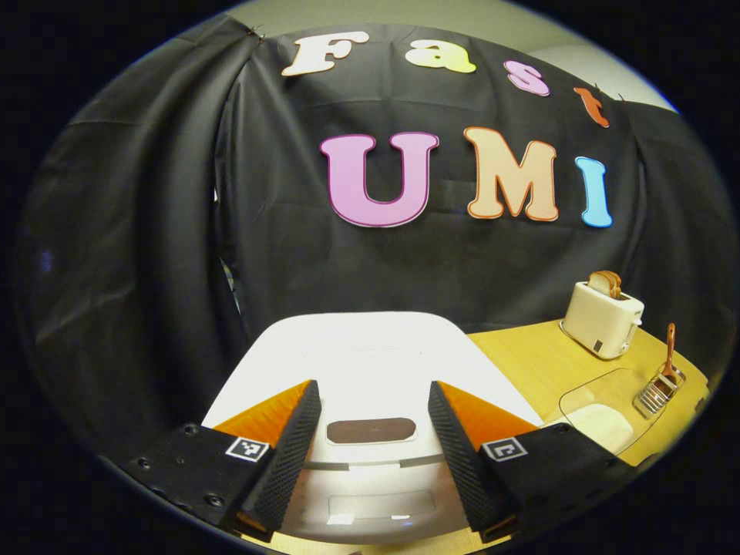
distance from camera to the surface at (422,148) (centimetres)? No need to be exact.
54 centimetres

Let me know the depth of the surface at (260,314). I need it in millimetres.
626 millimetres

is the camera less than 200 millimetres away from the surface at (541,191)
no

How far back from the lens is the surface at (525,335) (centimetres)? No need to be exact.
54 centimetres

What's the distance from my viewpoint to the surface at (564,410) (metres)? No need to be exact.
0.27 metres

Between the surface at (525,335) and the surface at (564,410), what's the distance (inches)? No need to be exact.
12 inches

